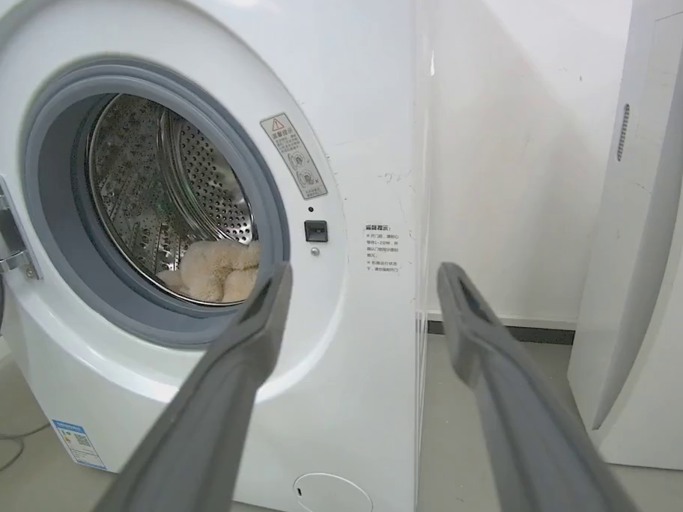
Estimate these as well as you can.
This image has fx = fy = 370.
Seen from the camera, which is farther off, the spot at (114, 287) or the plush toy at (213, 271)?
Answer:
Checking the spot at (114, 287) against the plush toy at (213, 271), the farther from the camera turns out to be the plush toy at (213, 271).
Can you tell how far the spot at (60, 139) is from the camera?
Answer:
The camera sees the spot at (60, 139) at a depth of 43.7 cm.
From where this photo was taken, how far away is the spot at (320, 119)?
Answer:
The depth of the spot at (320, 119) is 30.4 cm.
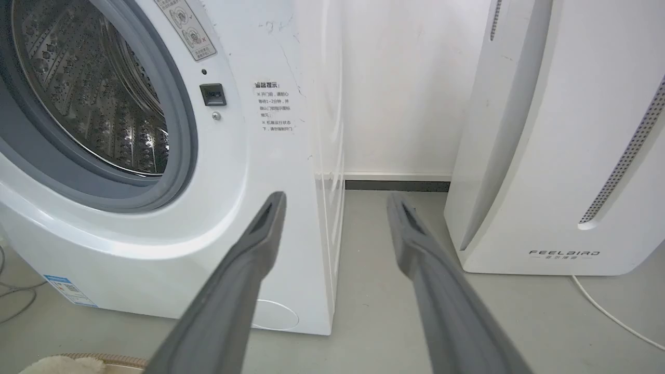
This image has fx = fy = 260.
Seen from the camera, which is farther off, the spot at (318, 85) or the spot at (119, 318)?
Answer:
Checking the spot at (318, 85) against the spot at (119, 318), the farther from the camera turns out to be the spot at (119, 318).
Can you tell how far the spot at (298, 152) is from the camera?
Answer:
The camera sees the spot at (298, 152) at a depth of 26.4 cm.
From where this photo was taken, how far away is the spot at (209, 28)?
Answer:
The depth of the spot at (209, 28) is 22.4 cm.
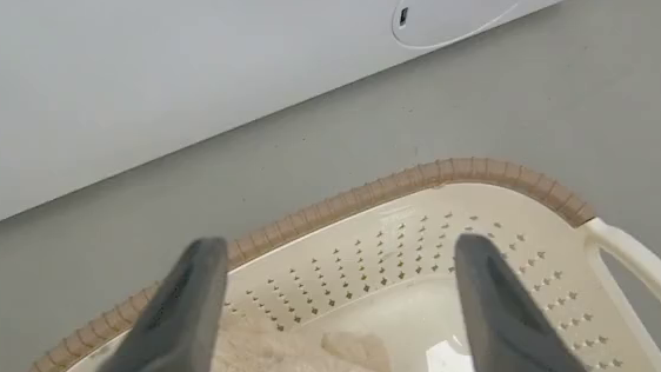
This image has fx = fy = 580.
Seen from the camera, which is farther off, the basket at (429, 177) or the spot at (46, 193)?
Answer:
Checking the basket at (429, 177) against the spot at (46, 193), the farther from the camera turns out to be the spot at (46, 193).
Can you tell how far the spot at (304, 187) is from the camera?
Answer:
The camera sees the spot at (304, 187) at a depth of 43.7 cm.
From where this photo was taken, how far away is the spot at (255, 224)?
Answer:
The depth of the spot at (255, 224) is 43.1 cm.
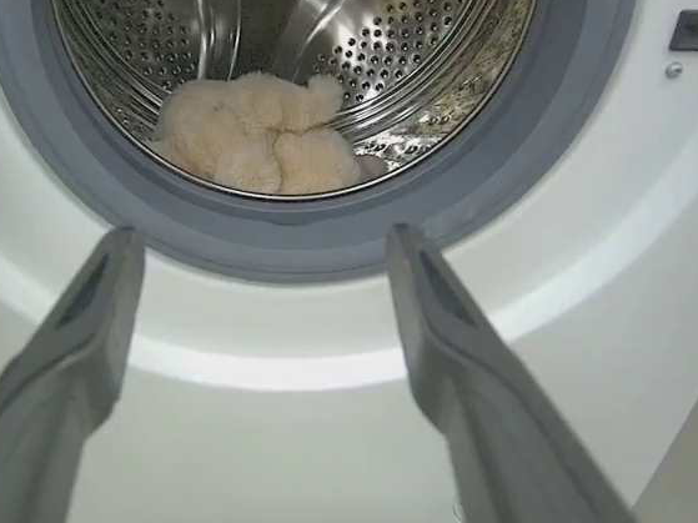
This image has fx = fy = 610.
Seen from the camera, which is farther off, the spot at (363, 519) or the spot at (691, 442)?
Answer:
Checking the spot at (363, 519) against the spot at (691, 442), the farther from the camera turns out to be the spot at (691, 442).
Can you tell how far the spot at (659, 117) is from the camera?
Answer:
The camera sees the spot at (659, 117) at a depth of 36.9 cm.
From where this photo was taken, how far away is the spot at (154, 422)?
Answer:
The depth of the spot at (154, 422) is 44.8 cm.
